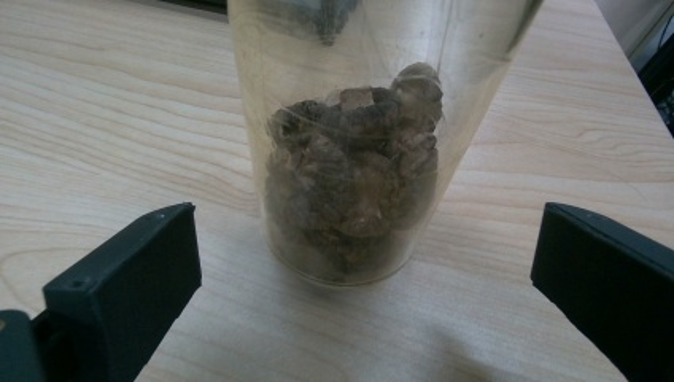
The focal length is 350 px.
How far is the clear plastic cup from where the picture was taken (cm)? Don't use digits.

Eight centimetres

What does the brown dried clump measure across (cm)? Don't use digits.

Five centimetres

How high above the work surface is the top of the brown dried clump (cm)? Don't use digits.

Eight centimetres

